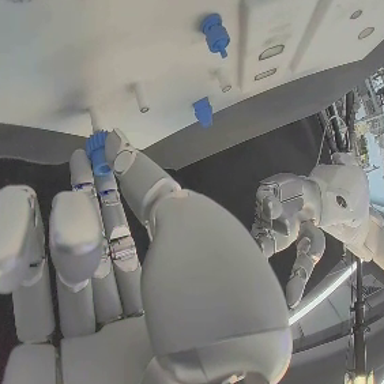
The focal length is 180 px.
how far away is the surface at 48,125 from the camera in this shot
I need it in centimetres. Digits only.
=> 11.7
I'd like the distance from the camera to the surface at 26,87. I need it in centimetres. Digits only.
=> 7.2
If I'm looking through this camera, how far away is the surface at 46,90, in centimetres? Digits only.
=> 8.5
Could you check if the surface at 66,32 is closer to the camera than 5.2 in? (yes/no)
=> Yes
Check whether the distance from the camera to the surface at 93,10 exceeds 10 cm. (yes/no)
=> No
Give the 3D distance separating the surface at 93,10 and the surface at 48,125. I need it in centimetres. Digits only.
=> 9.7
